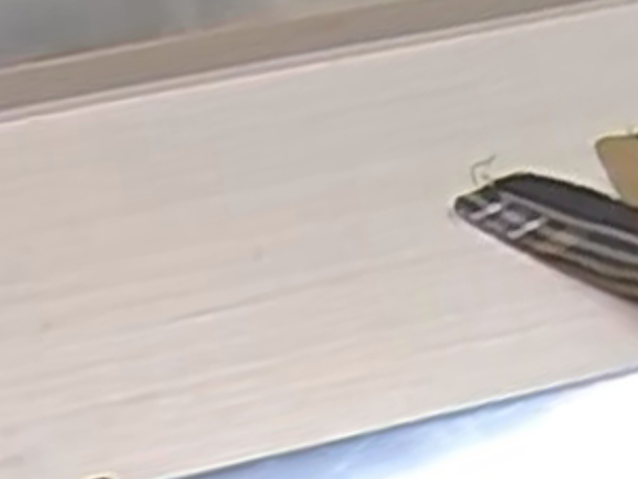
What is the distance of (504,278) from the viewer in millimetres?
614

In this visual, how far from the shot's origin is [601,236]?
2.043 ft

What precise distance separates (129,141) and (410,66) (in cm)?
17.4

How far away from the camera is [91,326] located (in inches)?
24.10

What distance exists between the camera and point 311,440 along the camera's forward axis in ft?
1.724

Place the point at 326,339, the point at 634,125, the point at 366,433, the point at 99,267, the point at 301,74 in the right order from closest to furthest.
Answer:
1. the point at 366,433
2. the point at 326,339
3. the point at 99,267
4. the point at 634,125
5. the point at 301,74

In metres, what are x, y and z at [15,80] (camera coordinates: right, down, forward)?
(-0.172, -0.090, 0.834)

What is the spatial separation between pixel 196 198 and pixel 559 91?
212 millimetres

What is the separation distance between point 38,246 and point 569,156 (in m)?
0.256

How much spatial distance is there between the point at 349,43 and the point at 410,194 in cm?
19.9

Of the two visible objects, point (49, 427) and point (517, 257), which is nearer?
point (49, 427)

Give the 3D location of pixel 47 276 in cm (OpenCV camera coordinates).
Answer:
(-12.2, 1.7, 65.4)

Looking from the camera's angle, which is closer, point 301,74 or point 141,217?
point 141,217

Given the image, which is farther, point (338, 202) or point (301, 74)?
point (301, 74)

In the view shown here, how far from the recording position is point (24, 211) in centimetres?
71.2

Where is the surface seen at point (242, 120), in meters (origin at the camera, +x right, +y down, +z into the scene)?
(-0.042, -0.065, 0.805)

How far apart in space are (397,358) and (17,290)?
0.611 ft

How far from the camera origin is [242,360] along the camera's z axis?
1.885ft

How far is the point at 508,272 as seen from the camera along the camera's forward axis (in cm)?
61.9

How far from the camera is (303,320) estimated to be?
596 millimetres

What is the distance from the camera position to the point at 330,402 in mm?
543

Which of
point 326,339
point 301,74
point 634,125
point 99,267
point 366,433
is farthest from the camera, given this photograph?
point 301,74

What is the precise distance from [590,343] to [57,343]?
21.7 centimetres
